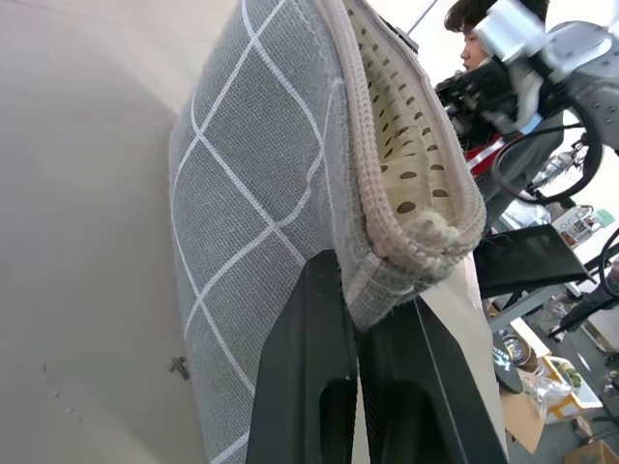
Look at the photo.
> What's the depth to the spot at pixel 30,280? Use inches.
5.1 in
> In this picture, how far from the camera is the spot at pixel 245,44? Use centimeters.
12.3 cm
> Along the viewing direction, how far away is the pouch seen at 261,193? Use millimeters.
119 mm
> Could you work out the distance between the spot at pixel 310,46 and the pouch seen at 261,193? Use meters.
0.044 m
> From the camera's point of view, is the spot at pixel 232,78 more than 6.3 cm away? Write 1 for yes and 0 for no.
1
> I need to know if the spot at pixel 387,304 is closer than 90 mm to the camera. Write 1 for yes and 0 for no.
1
